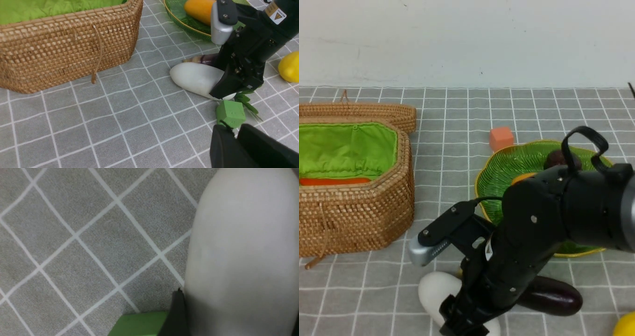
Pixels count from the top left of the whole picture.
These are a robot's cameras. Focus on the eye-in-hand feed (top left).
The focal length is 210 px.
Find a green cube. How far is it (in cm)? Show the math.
Pixel: (230, 113)
Opposite edges: (215, 112), (245, 116)
Size in pixels = sqrt((245 - 215)^2 + (116 - 112)^2) = 30 px
Physical size ≈ 5.3 cm
Distance = focal length * physical size / size in pixels = 210 * 5.3 / 30 = 37.1 cm
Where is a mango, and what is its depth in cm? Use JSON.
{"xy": [198, 8], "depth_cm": 49.3}
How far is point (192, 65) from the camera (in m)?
0.387
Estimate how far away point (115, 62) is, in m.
0.412
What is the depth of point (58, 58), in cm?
32.8
